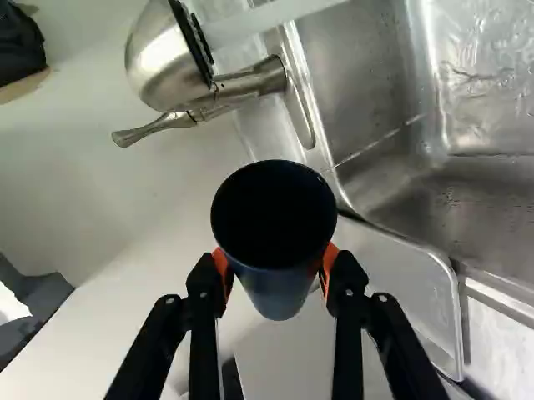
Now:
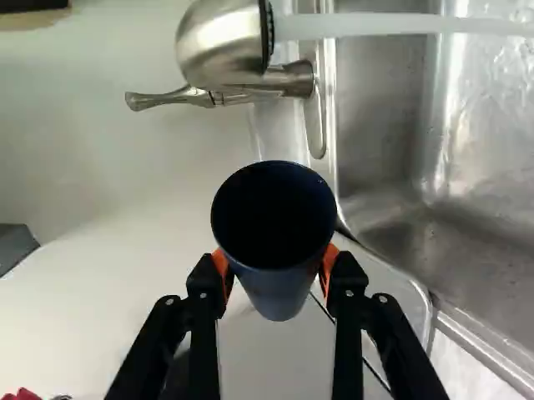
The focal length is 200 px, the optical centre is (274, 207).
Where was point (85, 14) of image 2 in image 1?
[61, 69]
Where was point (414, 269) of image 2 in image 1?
[432, 239]
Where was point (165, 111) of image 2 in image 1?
[155, 139]
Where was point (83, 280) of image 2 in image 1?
[118, 313]
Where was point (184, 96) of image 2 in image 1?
[166, 122]
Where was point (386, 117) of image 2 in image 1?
[370, 89]
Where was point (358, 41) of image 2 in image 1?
[320, 21]
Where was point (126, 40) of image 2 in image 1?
[103, 83]
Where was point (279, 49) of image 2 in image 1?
[244, 51]
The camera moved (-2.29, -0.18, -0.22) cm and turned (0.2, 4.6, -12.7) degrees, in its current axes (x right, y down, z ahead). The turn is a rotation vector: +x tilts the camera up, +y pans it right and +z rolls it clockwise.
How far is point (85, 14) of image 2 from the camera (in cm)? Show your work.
Match in image 1: (61, 69)
Lens distortion: too large to triangulate
Depth by eye: about 28.4 cm
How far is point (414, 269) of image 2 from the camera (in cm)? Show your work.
Match in image 1: (432, 239)
Lens distortion: small
With the camera's turn undone = (432, 239) rotated by (-0.2, -4.6, 12.7) degrees = (398, 268)
Shift in x = 398 - 414 = -16 px
Pixels from centre = 398 - 274 = 124 px
Depth = (focal length * move right - pixels from centre * move ahead) / shift = (200 * (-2.29) - 124 * (-0.22)) / (-16) = (-458 - (-27.28)) / (-16) = -430.72 / (-16) = 26.9 cm
